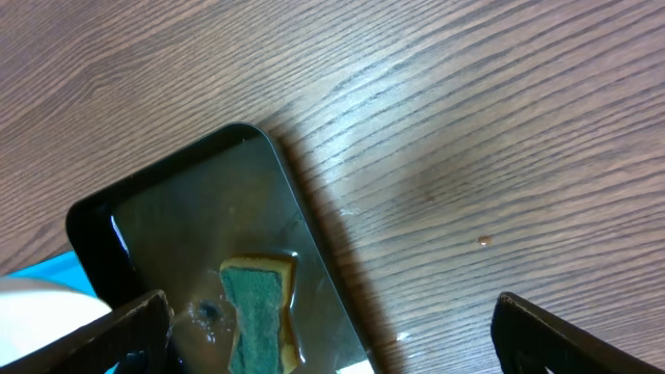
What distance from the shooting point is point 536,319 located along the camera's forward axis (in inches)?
2.94

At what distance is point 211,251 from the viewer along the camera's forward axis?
0.283 meters

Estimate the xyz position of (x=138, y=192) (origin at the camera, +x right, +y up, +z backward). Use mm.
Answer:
(-162, -6, -284)

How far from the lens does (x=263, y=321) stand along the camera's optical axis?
0.834 feet

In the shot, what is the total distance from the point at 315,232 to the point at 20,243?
300 mm

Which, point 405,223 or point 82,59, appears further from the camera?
point 82,59

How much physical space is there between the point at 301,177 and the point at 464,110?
0.125m

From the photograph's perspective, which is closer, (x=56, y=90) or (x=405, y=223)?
(x=405, y=223)

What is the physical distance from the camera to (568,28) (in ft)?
0.686

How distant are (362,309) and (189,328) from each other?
15.7 centimetres

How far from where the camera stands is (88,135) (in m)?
0.290

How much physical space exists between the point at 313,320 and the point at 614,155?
0.244 meters

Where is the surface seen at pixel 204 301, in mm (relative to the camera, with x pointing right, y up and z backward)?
(-109, -101, -292)

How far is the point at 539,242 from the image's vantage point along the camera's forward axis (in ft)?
0.765

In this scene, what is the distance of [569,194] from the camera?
0.224 meters

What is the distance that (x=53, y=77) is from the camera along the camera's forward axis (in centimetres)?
28.8

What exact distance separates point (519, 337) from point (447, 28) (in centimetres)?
20.2

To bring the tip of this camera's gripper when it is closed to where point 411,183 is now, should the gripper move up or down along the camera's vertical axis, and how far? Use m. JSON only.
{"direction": "up", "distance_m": 0.037}

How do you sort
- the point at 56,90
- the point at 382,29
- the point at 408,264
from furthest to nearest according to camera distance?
the point at 56,90 → the point at 408,264 → the point at 382,29

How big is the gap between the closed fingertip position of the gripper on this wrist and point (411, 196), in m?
0.164

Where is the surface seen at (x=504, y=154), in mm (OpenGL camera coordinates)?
(119, 21, -228)

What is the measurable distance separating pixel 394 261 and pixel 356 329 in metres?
0.058

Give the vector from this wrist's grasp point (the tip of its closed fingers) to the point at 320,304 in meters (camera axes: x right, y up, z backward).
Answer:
(-0.007, -0.061, -0.176)

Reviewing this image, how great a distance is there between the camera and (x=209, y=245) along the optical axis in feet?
0.925

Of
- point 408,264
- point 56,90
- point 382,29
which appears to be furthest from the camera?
point 56,90

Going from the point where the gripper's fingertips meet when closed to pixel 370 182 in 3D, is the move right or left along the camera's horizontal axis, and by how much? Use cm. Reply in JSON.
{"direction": "right", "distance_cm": 3.0}

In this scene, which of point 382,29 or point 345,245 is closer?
point 382,29
